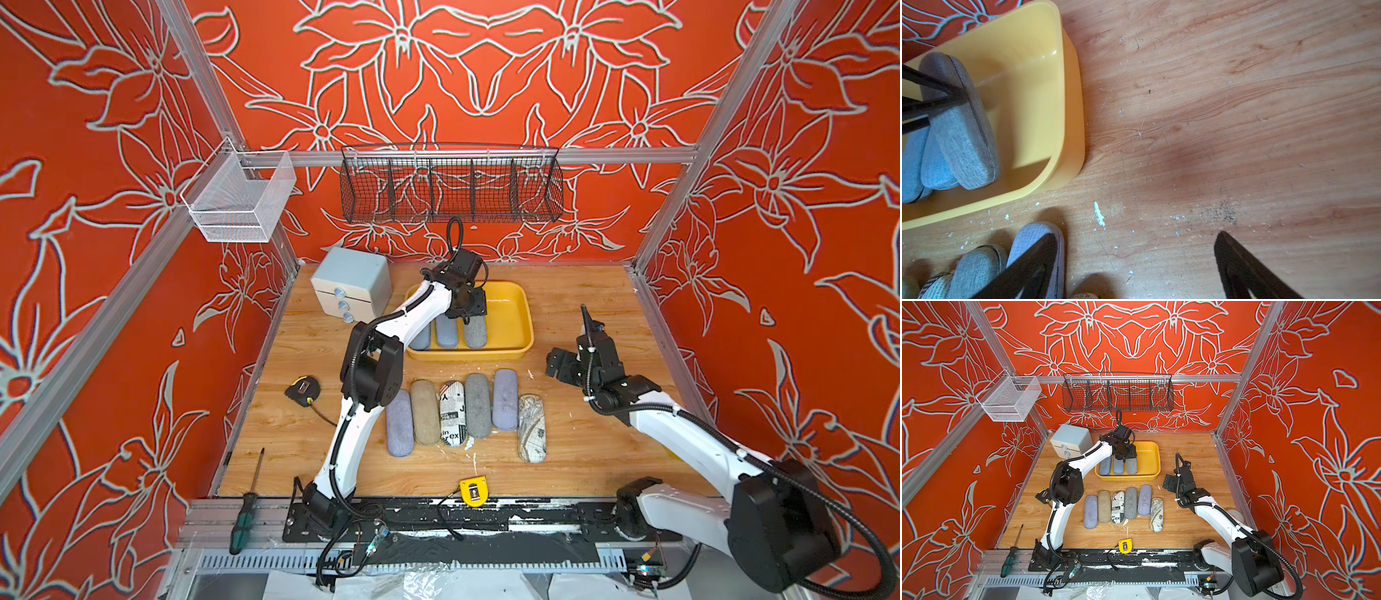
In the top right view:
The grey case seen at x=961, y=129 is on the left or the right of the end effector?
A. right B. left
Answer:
B
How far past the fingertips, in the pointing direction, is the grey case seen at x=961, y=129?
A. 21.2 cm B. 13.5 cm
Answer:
B
